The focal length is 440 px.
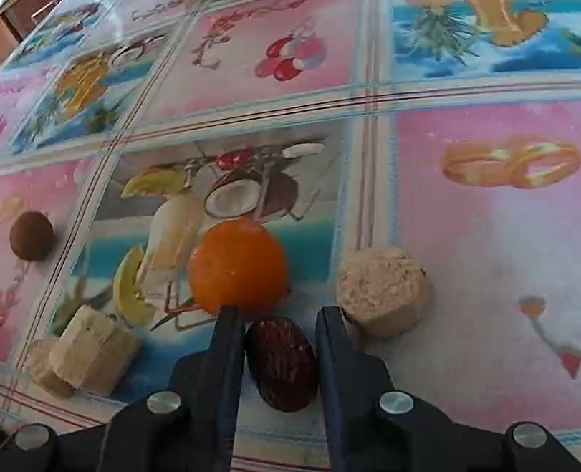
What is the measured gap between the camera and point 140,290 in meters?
0.168

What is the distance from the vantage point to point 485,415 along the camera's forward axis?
105 mm

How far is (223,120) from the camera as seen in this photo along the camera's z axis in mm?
212

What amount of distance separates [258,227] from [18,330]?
135mm

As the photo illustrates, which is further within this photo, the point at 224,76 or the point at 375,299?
the point at 224,76

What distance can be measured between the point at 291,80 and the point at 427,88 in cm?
7.0

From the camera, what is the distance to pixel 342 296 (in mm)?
127

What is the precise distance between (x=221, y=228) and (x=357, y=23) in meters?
0.159

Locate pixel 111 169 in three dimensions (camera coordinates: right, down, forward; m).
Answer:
(-0.096, -0.035, 0.221)

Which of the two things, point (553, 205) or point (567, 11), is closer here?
point (553, 205)

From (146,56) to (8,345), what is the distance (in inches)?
8.69

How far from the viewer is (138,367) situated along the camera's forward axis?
14.8cm

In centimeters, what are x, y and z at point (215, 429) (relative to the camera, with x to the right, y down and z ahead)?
(-1.4, 3.6, 7.6)

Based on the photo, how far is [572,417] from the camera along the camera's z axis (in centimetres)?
9.5

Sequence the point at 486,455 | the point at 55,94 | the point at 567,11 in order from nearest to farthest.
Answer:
the point at 486,455
the point at 567,11
the point at 55,94

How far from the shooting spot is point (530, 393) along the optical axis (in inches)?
4.06

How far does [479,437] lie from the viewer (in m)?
0.072

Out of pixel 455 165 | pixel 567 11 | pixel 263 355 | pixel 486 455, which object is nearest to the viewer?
pixel 486 455

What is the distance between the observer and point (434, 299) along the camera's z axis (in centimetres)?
12.9

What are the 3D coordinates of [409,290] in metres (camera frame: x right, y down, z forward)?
(0.034, 0.016, 0.122)

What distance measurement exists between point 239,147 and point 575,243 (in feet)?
0.471

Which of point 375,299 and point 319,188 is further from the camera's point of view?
point 319,188

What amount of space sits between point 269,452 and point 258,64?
0.197 metres
